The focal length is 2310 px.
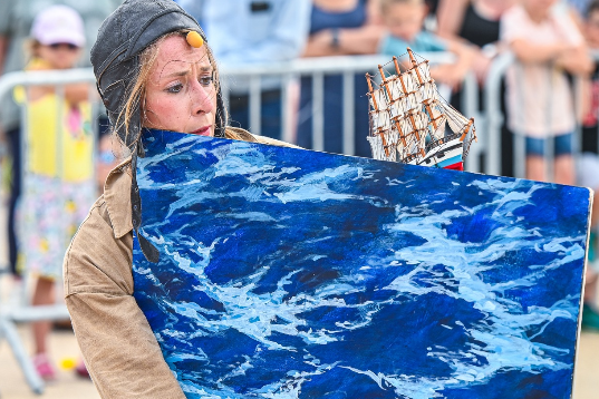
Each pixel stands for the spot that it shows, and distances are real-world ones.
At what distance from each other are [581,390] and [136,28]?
6.47 m

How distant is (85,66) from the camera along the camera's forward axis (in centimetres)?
1255

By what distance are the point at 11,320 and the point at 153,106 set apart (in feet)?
23.5

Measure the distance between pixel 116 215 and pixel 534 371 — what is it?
84cm

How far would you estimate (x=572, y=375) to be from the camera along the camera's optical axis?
12.4 ft

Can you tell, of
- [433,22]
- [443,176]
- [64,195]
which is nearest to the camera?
[443,176]

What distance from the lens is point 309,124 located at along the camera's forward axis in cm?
1210

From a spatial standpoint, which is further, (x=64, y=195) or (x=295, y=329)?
(x=64, y=195)

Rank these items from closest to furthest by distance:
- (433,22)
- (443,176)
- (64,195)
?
(443,176)
(64,195)
(433,22)

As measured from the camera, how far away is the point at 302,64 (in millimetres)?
11572

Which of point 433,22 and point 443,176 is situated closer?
point 443,176

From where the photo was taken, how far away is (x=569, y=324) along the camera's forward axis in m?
3.70

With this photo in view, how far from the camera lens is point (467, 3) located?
42.6 feet

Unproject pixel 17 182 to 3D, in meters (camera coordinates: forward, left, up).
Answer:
(12.06, 1.48, 0.09)

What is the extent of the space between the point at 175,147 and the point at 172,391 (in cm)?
42

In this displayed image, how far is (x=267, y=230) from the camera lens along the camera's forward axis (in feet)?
12.9

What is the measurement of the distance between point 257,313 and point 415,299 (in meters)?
0.29

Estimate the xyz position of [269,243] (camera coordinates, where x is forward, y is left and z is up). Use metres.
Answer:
(3.93, 0.05, -0.07)

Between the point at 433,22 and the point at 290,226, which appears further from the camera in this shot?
the point at 433,22

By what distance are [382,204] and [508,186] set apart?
9.7 inches

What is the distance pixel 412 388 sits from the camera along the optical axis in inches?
151

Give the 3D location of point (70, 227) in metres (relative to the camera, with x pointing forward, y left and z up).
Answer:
(11.11, 1.10, -0.14)

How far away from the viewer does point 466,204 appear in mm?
3725
